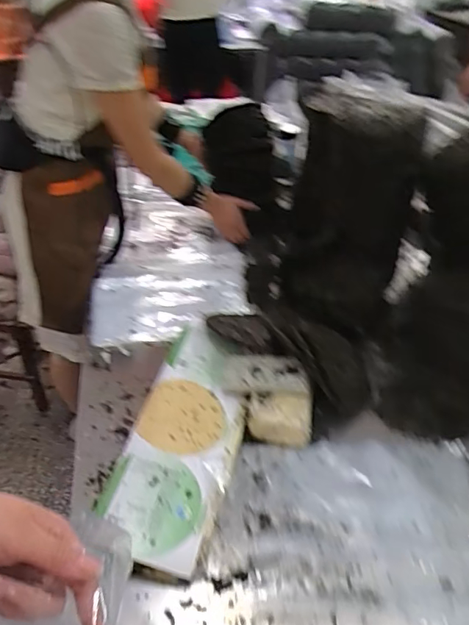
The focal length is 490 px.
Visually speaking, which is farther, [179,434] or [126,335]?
[126,335]

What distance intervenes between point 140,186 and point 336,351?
0.897 m

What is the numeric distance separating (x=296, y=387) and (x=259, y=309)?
0.283m

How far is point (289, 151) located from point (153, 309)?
0.883 meters

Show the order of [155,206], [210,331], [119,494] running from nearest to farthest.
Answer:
[119,494] < [210,331] < [155,206]

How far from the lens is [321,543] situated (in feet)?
2.327

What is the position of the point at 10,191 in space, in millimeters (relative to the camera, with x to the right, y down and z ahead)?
(-521, -282, 1135)

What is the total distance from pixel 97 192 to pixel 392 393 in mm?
775

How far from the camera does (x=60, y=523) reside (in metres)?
0.339

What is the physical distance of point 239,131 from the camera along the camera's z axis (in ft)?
4.550

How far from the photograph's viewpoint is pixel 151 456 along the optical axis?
763 millimetres

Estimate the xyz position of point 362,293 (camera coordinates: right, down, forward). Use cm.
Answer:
(28.7, -4.2, 109.2)

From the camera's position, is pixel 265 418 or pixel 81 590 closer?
pixel 81 590

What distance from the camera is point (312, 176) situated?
4.334ft

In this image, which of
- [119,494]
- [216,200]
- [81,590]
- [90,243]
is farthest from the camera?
[216,200]

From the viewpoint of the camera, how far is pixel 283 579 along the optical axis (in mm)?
671

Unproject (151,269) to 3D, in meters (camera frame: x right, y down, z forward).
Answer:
(-0.211, -0.109, 1.233)

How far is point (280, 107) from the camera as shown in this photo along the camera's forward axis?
2.207 meters

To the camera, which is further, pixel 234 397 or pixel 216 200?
pixel 216 200

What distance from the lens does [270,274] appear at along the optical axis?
1.244 meters

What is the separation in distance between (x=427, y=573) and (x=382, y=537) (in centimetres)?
7.2

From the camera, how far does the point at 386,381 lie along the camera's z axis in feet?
3.216

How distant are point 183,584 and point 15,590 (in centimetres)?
41.2
